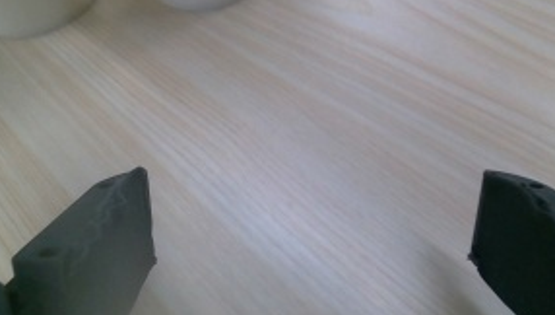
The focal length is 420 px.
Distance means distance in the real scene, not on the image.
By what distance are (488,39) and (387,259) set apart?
3.93 inches

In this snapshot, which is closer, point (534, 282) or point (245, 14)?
point (534, 282)

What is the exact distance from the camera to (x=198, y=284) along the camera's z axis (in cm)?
12.0

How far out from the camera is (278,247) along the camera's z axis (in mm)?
125

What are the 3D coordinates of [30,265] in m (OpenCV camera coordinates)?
(-0.036, 0.016, 0.060)

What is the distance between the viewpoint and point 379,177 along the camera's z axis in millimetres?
135

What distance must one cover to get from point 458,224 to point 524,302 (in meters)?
0.05

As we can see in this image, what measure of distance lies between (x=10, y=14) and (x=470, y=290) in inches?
7.97

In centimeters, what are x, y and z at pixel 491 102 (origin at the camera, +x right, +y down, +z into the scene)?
(7.5, -1.9, 14.7)

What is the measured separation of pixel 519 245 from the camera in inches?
3.15

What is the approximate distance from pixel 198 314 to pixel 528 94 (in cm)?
13.2

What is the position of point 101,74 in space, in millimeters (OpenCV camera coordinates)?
(-71, -33, 170)

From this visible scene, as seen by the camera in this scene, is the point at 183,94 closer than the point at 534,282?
No

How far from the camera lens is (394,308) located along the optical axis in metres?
0.11

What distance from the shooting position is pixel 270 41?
0.566 ft

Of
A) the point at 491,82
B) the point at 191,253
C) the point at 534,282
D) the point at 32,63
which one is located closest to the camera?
the point at 534,282

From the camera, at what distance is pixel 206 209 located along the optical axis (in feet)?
0.44

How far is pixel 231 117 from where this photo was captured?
0.15 m

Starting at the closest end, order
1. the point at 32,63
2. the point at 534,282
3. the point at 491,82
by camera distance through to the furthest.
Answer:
the point at 534,282 → the point at 491,82 → the point at 32,63

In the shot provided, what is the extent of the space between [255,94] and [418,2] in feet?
0.27

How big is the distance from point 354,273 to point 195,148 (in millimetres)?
68

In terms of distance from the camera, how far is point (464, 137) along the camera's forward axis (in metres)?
0.14
